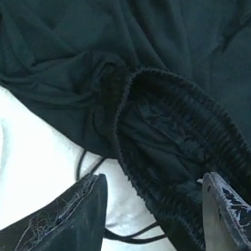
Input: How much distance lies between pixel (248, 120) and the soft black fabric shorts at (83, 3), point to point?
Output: 18.3 centimetres.
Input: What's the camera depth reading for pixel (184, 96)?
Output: 28.9 centimetres.
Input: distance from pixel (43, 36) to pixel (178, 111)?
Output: 11.3 centimetres.
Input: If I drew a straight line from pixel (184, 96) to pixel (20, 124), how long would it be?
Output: 12.2 centimetres.
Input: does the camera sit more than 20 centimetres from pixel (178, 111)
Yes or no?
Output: Yes.
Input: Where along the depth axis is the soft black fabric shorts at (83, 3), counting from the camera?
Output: 29.9 centimetres.
